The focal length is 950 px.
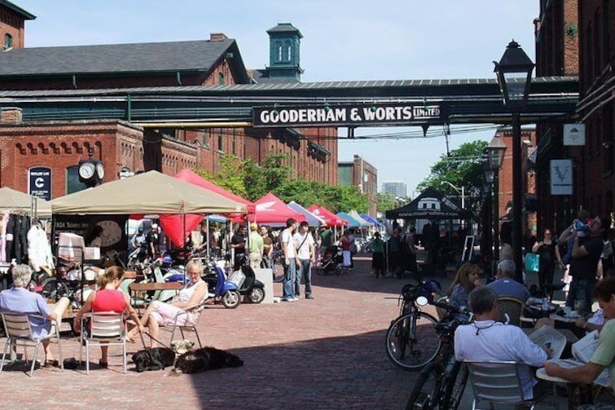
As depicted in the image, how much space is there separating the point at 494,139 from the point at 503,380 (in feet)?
62.6

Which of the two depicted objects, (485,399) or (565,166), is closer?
(485,399)

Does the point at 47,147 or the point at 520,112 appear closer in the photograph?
the point at 520,112

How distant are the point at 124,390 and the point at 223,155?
1931 inches

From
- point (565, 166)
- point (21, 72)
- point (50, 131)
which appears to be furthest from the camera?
point (21, 72)

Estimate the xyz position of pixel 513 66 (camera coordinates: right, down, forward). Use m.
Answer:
(2.81, -1.89, 12.97)

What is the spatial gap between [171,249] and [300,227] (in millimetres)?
6429

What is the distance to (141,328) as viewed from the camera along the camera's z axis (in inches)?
498

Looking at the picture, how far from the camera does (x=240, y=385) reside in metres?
10.8

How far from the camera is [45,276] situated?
19.8 meters

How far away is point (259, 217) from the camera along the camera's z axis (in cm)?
3196

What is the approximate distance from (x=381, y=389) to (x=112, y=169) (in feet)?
102

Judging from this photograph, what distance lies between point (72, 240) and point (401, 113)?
49.9 feet

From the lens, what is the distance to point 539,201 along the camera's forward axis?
4888cm

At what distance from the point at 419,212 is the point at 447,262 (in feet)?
7.99

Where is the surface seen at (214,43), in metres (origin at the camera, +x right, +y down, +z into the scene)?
(-5.67, -9.84, 57.97)

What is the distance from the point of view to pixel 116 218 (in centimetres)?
2295

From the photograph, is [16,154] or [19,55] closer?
[16,154]

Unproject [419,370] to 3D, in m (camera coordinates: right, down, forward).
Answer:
(1.41, 2.07, 11.95)

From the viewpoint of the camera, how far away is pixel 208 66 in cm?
5276

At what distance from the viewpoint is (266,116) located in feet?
112

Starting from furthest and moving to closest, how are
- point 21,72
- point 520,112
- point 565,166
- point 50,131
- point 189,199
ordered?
1. point 21,72
2. point 50,131
3. point 565,166
4. point 189,199
5. point 520,112

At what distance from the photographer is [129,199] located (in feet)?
62.2
